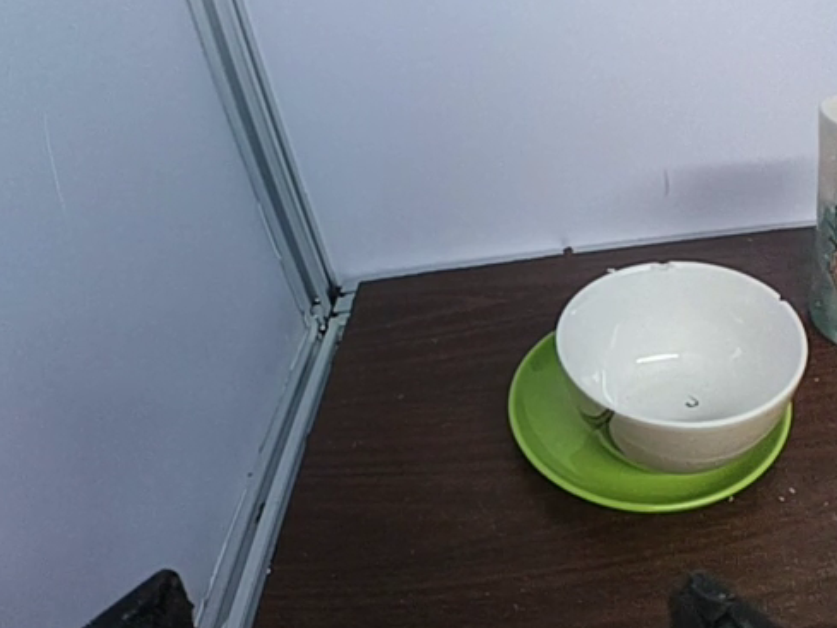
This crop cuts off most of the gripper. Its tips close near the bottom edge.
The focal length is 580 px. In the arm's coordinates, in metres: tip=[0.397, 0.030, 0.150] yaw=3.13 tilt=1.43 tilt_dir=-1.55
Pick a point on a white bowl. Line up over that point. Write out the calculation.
White bowl: at (683, 358)
Going straight down, the gripper lands: below the image
Offset right in the image ≈ 0.115 m
Offset up in the image ≈ 0.181 m
Image right, in the arm's axes = (cos(yaw), sin(yaw)) = (cos(3.13), sin(3.13)) = (-1.000, 0.012)
Image up, in the arm's axes = (-sin(yaw), cos(yaw)) = (-0.012, -1.000)
Move = offset right · image right + offset up · image up = 0.115 · (-1.000, 0.012) + 0.181 · (-0.012, -1.000) = (-0.117, -0.180) m
Goal = tip + move = (0.397, 0.030) + (-0.117, -0.180) = (0.280, -0.150) m
Length of the move = √((-0.117)² + (-0.180)²) = 0.215 m
Lined up before the move (within 0.02 m)? 0.215 ≥ 0.02, so no
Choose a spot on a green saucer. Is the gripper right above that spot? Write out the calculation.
Green saucer: at (548, 438)
Going straight down, the gripper lands: below the image
Offset right in the image ≈ 0.035 m
Offset up in the image ≈ 0.156 m
Image right, in the arm's axes = (cos(yaw), sin(yaw)) = (cos(3.13), sin(3.13)) = (-1.000, 0.012)
Image up, in the arm's axes = (-sin(yaw), cos(yaw)) = (-0.012, -1.000)
Move = offset right · image right + offset up · image up = 0.035 · (-1.000, 0.012) + 0.156 · (-0.012, -1.000) = (-0.037, -0.156) m
Goal = tip + move = (0.397, 0.030) + (-0.037, -0.156) = (0.360, -0.126) m
Length of the move = √((-0.037)² + (-0.156)²) = 0.160 m
Lined up (within 0.02 m)? 0.160 ≥ 0.02, so no
